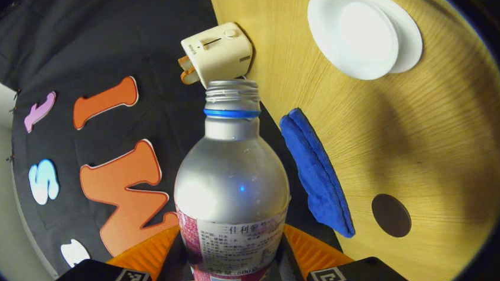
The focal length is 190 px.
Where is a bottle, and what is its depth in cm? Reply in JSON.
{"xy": [230, 183], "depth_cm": 7.8}
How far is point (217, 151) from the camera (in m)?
0.08
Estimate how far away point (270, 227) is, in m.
0.08
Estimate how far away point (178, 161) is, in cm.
46.7
